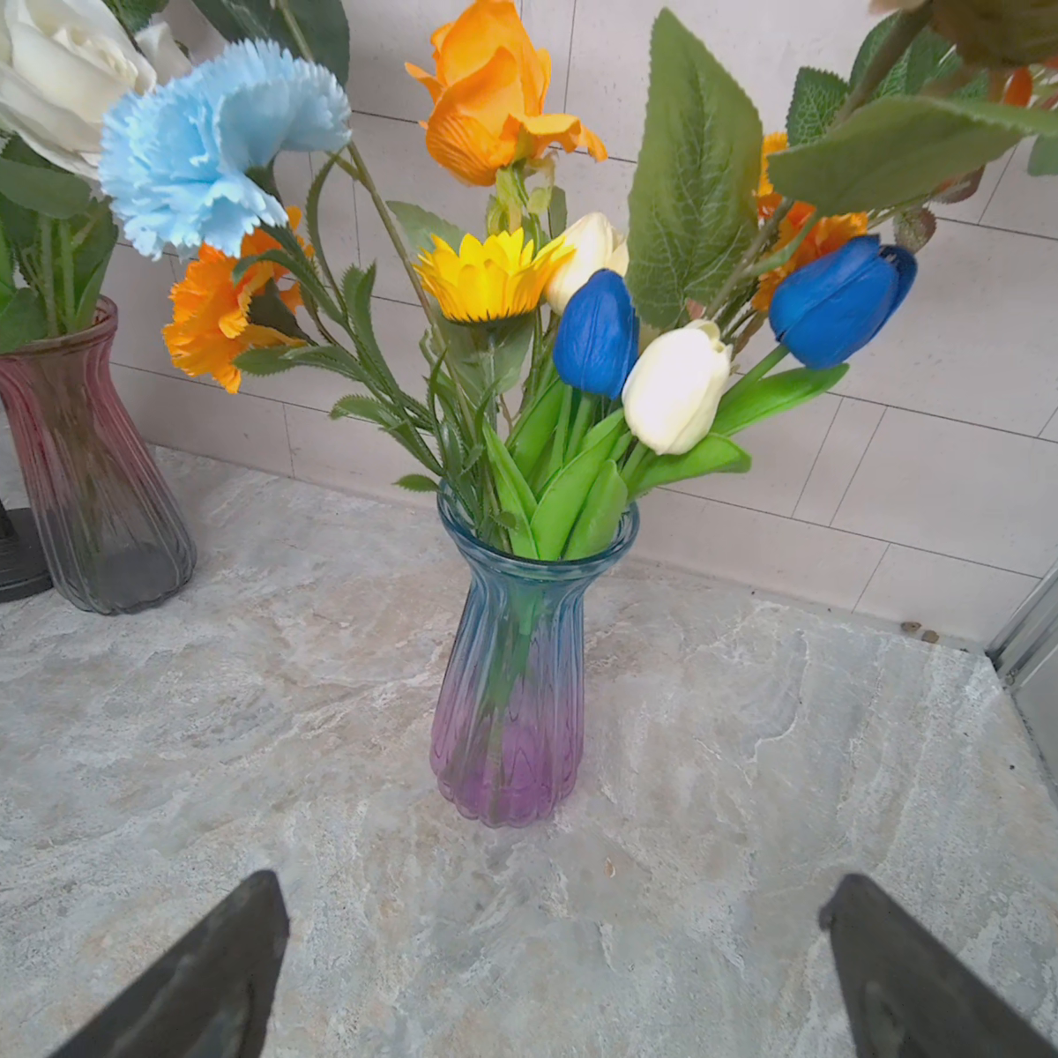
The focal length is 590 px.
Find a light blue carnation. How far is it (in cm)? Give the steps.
Pixel: (258, 104)
Edges: (113, 206), (345, 96)
Span in pixels = √((345 − 113)² + (206 − 96)²) = 257 px
Real span ≈ 7.4 cm
Distance = focal length × real span ÷ span in pixels = 590 × 7.4 ÷ 257 = 17.0 cm
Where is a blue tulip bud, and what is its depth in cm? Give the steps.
Pixel: (840, 295)
Edges: (815, 261), (876, 334)
Span in pixels = √((876 − 815)² + (334 − 261)²) = 95 px
Real span ≈ 3.0 cm
Distance = focal length × real span ÷ span in pixels = 590 × 3.0 ÷ 95 = 18.6 cm
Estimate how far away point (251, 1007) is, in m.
0.082
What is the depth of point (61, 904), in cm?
33.7
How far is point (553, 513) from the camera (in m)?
0.268
